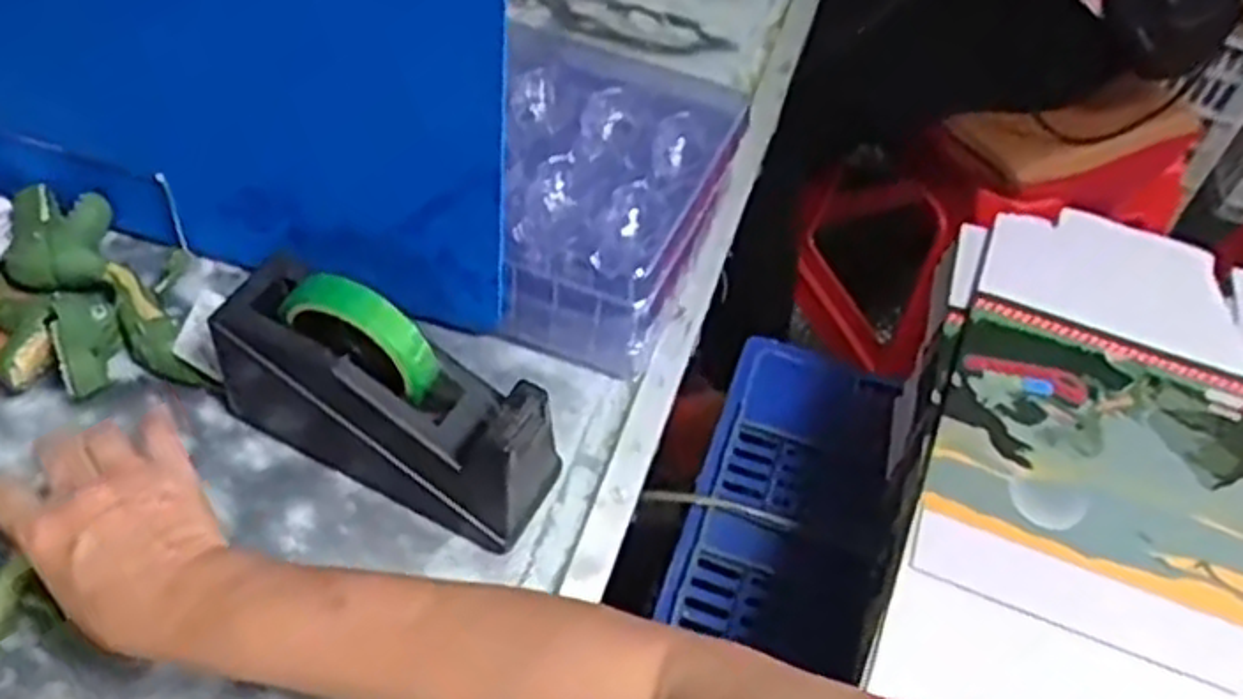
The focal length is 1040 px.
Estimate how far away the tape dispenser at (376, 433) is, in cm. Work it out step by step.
Edges: (214, 311), (552, 487)
Real span ≈ 22.4 cm
Apparent span = √((552 - 214)² + (487 - 311)²) = 381 px
Depth = focal length × real span / apparent span = 1040 × 22.4 / 381 = 61.1 cm
